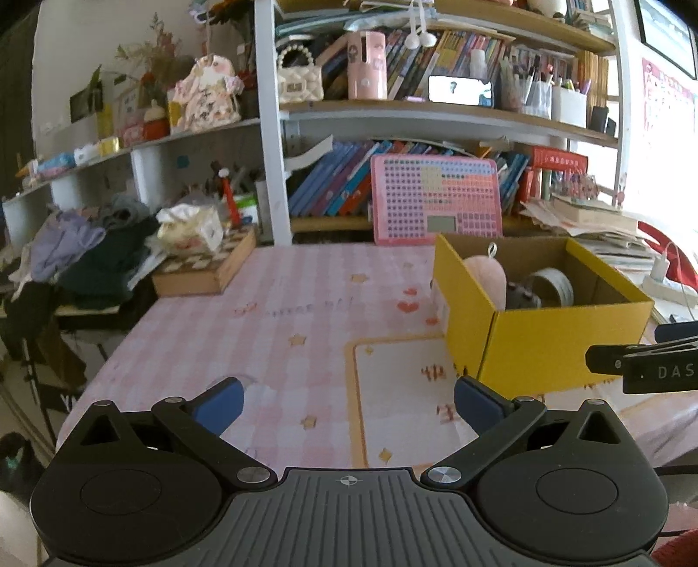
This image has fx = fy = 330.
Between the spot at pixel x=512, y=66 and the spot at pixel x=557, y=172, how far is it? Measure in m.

approx 0.35 meters

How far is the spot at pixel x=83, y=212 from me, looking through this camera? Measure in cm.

About 64 centimeters from the camera.

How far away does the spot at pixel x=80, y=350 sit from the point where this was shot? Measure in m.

Roughly 0.66 meters from the viewpoint.

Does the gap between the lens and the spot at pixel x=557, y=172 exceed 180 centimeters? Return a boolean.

False

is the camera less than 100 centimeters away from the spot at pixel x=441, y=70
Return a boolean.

True

